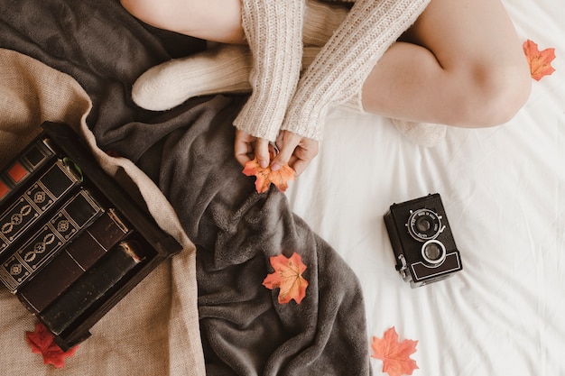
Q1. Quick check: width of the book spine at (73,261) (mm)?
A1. I'd estimate 43 mm.

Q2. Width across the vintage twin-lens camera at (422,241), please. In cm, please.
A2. Close to 9.1 cm.

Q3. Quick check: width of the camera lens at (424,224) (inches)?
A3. Close to 2.0 in.

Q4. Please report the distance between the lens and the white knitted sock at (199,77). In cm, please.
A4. I'd estimate 124.3 cm.

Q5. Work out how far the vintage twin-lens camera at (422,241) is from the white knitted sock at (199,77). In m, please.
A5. It comes to 0.417 m.

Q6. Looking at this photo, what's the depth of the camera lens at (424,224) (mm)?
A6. The camera lens at (424,224) sits about 1232 mm away.

